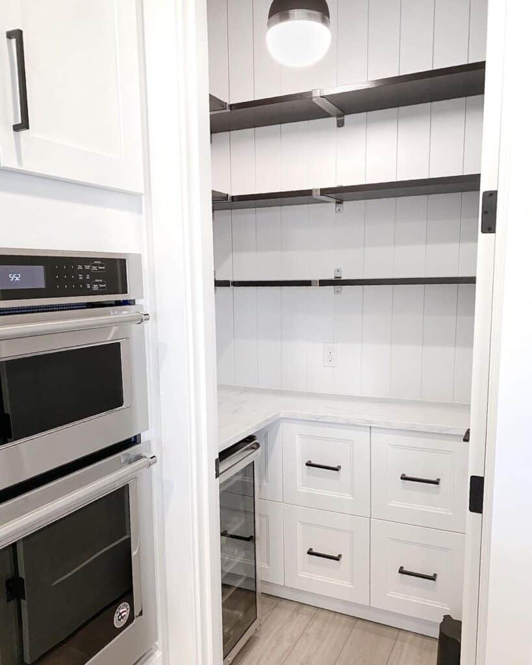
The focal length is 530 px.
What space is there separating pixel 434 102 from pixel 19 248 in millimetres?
1934

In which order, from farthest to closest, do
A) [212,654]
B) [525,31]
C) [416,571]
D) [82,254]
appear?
[416,571]
[212,654]
[82,254]
[525,31]

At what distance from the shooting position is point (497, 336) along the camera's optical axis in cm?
99

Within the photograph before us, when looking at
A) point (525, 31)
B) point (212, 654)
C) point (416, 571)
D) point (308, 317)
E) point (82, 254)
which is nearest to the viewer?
point (525, 31)

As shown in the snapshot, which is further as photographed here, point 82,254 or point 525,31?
point 82,254

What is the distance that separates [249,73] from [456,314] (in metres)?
1.52

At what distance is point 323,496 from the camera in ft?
7.66

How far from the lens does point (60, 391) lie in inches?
41.1

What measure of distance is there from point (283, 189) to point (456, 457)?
4.79 feet

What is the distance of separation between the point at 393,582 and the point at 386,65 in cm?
222

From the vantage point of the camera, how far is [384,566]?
2248 millimetres

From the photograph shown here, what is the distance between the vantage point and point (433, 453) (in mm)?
2127

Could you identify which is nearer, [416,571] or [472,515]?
[472,515]

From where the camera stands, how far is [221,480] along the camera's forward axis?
1894 mm

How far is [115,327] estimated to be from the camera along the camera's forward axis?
46.1 inches

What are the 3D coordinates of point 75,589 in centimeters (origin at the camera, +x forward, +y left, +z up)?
(110, 40, -53)

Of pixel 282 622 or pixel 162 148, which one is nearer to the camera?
pixel 162 148

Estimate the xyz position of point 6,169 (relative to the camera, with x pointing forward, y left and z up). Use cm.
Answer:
(94, 46, 29)

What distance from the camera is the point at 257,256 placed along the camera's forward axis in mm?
2723

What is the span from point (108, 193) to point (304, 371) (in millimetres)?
1675

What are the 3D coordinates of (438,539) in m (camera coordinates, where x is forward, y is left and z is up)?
(2.13, -0.69, -0.83)

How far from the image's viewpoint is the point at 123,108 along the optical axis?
3.98 ft

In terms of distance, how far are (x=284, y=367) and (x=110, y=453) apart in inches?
62.8
